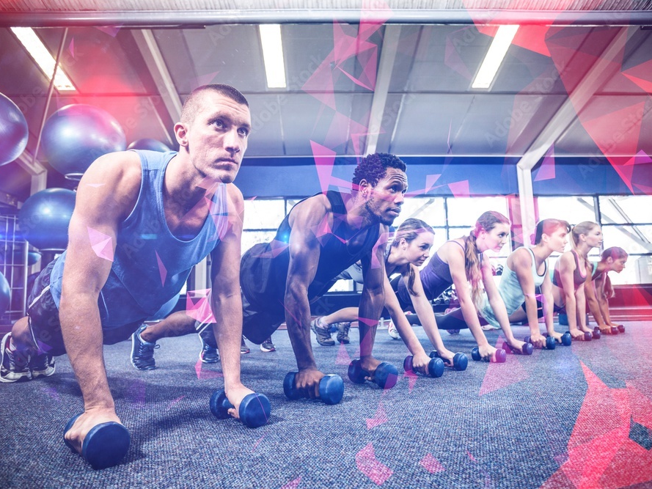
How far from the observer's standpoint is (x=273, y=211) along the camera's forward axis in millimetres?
5551

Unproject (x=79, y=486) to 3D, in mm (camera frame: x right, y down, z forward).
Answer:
(-420, 413, 629)

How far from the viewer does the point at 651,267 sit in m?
6.13

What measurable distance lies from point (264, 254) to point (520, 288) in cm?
187

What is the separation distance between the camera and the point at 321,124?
4.30 meters

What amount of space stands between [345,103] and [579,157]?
14.1 feet

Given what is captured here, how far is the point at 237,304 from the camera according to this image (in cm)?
109

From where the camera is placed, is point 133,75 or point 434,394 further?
point 133,75

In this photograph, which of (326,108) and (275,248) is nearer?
(275,248)

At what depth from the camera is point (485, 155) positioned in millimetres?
5904

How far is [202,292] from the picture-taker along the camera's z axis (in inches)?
131

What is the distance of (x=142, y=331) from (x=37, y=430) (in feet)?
2.77

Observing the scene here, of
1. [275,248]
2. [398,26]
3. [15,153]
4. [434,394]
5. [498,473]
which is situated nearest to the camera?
[498,473]

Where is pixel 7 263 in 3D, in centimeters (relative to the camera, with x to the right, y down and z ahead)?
(-383, 23, 444)

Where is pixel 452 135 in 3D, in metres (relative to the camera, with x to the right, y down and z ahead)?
(1.83, -1.56, 5.32)

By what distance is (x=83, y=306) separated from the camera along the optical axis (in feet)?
2.69

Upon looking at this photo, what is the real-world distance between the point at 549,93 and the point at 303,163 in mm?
3410

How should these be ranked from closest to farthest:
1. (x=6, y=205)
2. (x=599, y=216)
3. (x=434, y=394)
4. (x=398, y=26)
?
1. (x=434, y=394)
2. (x=398, y=26)
3. (x=6, y=205)
4. (x=599, y=216)

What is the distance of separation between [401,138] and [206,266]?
3.34m

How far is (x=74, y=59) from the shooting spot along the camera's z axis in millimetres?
3793

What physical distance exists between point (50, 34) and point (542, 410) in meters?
4.99

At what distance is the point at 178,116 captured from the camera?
10.4 feet

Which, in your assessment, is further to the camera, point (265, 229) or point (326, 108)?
point (265, 229)
